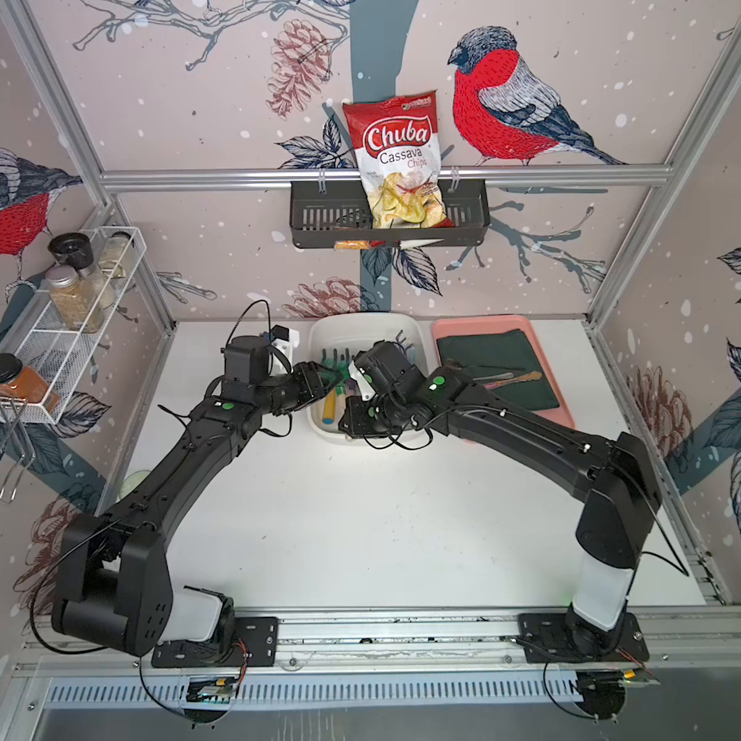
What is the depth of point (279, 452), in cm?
97.8
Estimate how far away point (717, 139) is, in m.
0.864
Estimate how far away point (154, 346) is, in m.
1.248
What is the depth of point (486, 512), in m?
0.886
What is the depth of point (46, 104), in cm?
81.1
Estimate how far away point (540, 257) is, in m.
1.166
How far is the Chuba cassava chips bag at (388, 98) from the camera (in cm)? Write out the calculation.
Real span ~ 17.8 cm
Edge pixels: (343, 106), (434, 89)
Span in pixels = sqrt((434 - 343)**2 + (106 - 89)**2) = 93 px
Focal length ~ 450 px
Depth = focal length * real span / span in pixels = 450 * 17.8 / 93 = 86.1 cm
